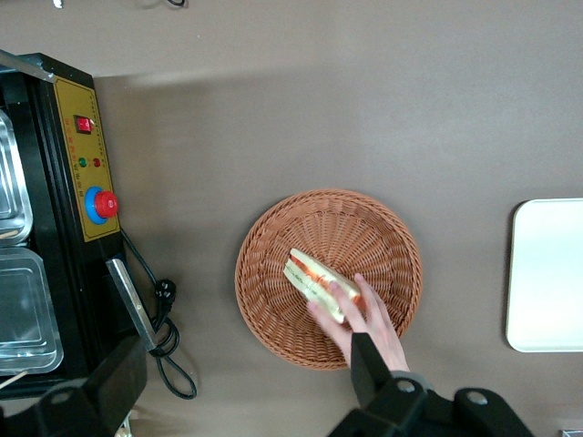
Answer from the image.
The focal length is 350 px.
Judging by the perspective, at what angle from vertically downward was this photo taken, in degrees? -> 8
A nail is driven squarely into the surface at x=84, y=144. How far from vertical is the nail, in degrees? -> 88
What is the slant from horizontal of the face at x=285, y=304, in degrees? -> 4
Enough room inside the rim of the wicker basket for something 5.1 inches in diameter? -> yep
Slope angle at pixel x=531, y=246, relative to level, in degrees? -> 1
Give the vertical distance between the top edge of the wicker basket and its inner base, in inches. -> 1.9
